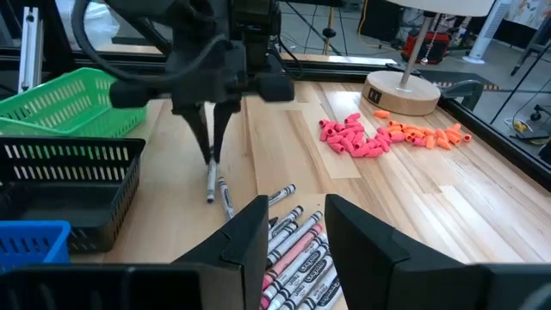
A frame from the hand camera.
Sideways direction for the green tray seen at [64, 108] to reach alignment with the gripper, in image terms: right.
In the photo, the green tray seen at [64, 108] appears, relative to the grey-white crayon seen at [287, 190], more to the left.
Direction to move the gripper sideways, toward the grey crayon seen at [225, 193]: left.
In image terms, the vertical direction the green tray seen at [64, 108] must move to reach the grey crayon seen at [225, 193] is down.
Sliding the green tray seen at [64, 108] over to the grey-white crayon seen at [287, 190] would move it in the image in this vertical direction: down.
